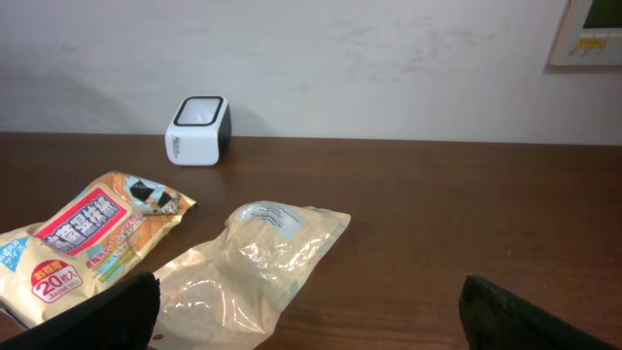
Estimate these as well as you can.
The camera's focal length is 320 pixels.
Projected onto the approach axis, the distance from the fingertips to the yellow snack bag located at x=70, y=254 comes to 16.8 cm.
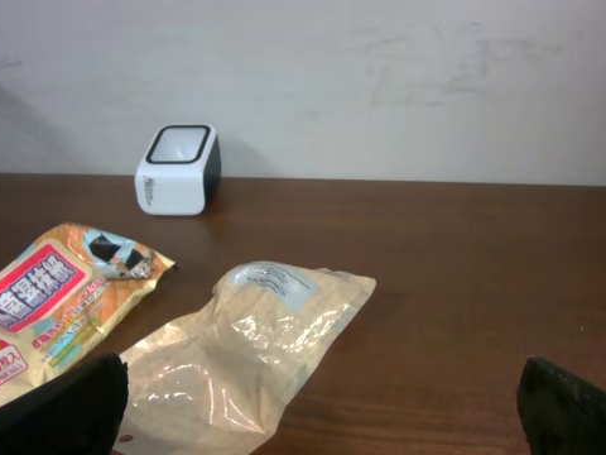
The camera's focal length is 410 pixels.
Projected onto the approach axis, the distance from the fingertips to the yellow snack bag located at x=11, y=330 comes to 16.8 cm.
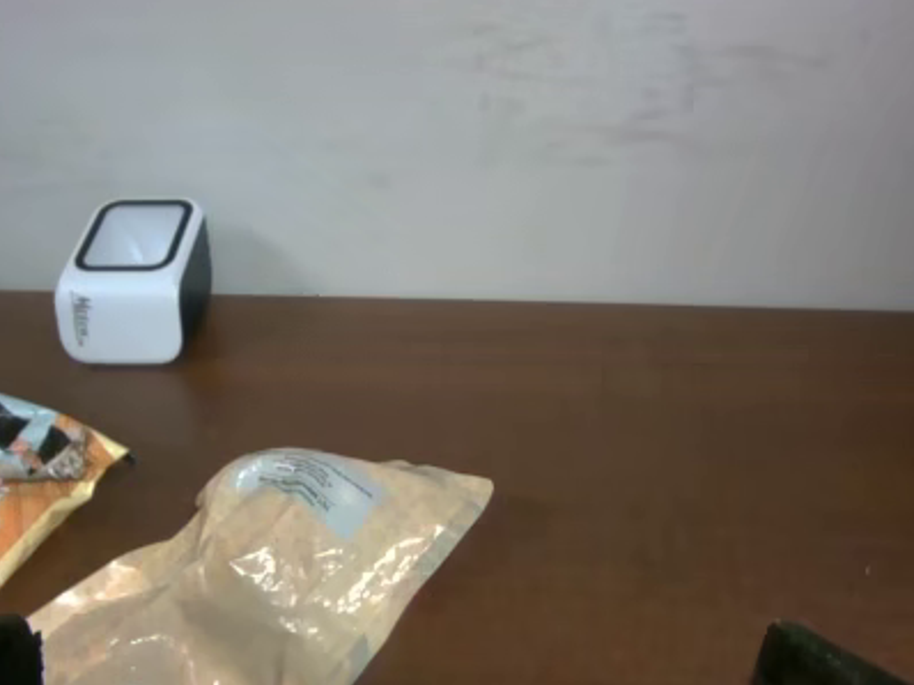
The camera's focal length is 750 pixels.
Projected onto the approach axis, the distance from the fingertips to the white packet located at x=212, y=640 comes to 14.8 cm.
